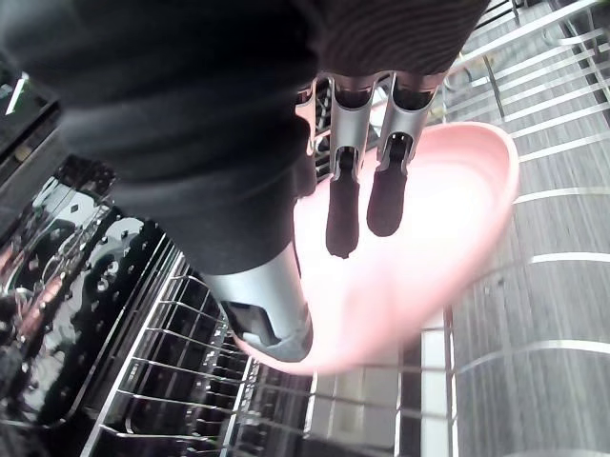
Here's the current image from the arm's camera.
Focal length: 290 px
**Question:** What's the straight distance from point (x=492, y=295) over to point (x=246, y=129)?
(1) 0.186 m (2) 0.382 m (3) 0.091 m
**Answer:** 1

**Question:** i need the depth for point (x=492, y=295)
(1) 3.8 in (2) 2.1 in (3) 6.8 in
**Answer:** 3

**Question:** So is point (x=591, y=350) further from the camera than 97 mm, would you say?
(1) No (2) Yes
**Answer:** 2

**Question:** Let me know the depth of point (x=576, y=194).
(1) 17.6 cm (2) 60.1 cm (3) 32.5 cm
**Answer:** 1

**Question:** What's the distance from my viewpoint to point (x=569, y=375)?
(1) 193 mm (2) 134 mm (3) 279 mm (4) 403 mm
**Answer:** 2

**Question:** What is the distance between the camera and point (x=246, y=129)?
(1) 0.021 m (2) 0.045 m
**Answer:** 2

